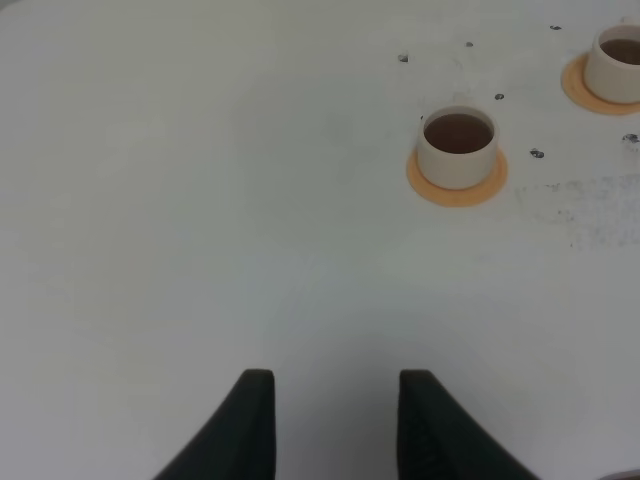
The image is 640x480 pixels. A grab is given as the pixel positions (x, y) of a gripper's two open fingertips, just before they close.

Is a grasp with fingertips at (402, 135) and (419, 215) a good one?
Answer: No

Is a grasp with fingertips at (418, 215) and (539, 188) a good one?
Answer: No

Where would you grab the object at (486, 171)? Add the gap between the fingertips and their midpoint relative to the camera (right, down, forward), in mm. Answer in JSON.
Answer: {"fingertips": [[402, 155], [510, 161]], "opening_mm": 76, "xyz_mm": [94, -62, 438]}

